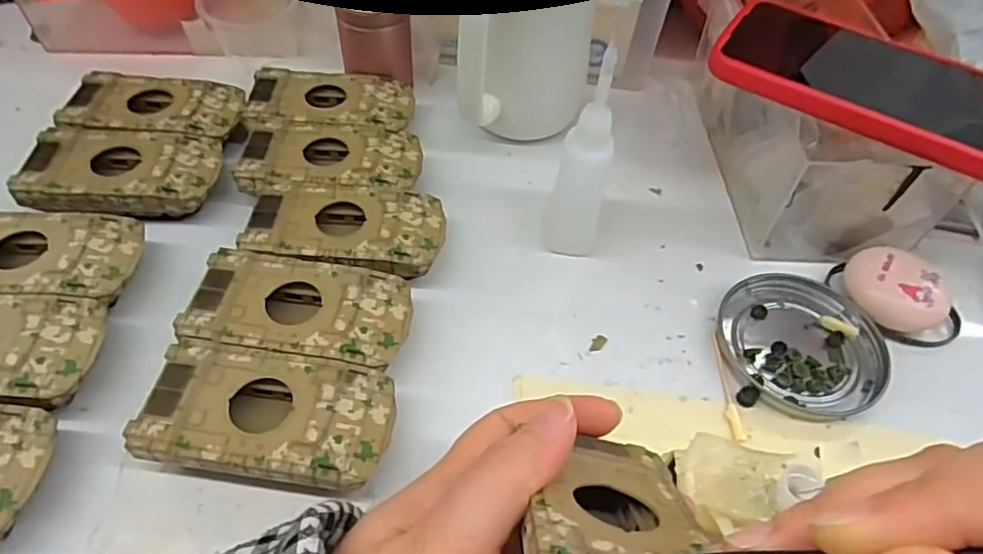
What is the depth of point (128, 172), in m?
0.331
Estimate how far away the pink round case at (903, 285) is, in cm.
32.2
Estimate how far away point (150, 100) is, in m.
0.364
